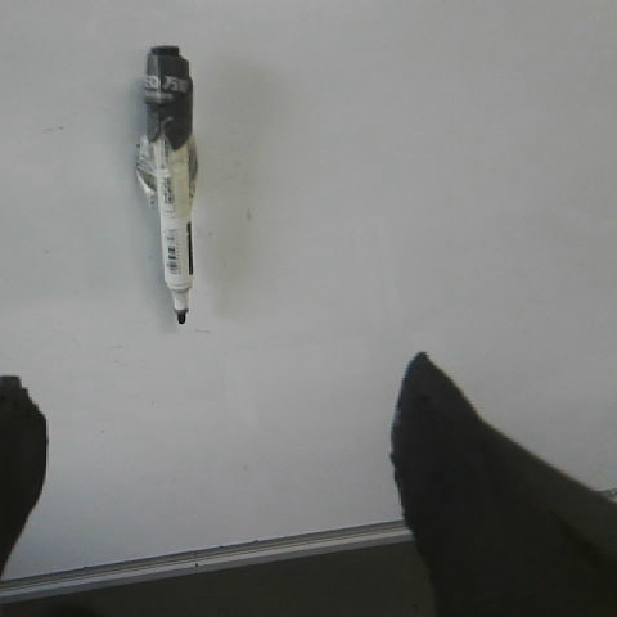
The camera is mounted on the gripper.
[request] Along the direction of approach, how far does the marker lie ahead of the tips?
Options: 0.29m | 0.18m
[reply] 0.18m
[request] Where does the marker sit laterally compared with the fingertips? No need to be exact.
[reply] 0.02m to the left.
